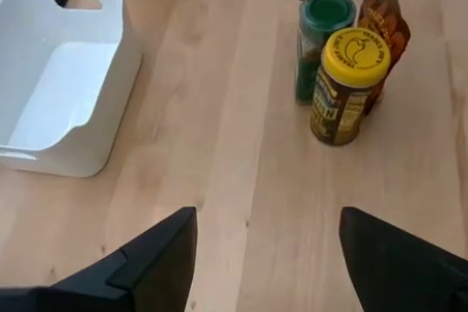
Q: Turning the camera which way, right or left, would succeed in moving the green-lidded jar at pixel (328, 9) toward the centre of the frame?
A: right
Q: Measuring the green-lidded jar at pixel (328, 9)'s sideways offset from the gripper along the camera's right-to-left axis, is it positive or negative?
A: negative
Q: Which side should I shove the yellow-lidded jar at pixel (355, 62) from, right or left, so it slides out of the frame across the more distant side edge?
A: right
